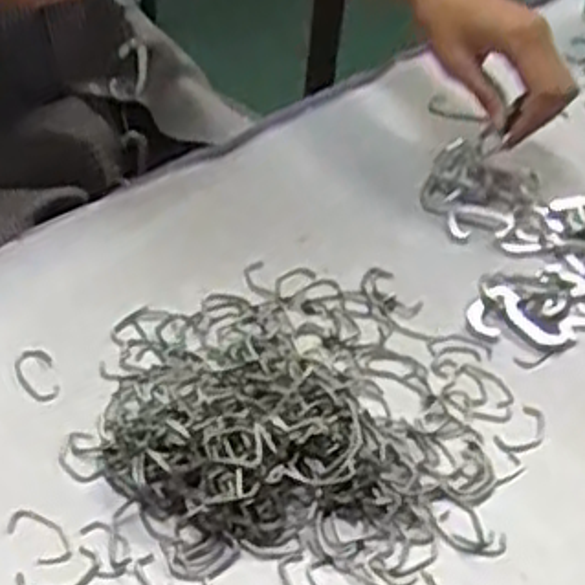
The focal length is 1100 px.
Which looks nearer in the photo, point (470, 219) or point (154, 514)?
point (154, 514)

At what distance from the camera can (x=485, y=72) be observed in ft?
2.280

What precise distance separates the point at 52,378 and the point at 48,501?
79 mm

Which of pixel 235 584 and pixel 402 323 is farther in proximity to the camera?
pixel 402 323

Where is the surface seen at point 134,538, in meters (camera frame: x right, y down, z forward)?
(-0.067, 0.105, 0.463)

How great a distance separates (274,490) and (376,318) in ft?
0.488

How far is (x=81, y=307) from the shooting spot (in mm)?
573

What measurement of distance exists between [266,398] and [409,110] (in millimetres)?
289

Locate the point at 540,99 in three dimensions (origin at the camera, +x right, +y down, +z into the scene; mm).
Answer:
(143, -111, 665)

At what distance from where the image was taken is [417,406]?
1.790 ft

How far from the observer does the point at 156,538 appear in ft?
1.517

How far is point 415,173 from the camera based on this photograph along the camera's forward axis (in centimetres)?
69.2

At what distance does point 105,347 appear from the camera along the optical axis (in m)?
0.555

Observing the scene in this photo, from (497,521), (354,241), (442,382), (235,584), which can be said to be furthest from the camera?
(354,241)

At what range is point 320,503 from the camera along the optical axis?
482mm

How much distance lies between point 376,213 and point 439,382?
0.471ft

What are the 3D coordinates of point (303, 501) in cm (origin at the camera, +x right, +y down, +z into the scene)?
(0.5, 9.2, 48.1)

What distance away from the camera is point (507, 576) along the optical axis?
477 mm

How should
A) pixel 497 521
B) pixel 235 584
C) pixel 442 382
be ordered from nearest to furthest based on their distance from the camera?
1. pixel 235 584
2. pixel 497 521
3. pixel 442 382

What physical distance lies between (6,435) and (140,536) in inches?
3.44

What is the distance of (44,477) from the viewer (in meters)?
0.483

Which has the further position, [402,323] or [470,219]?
[470,219]

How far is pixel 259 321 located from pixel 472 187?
181 millimetres
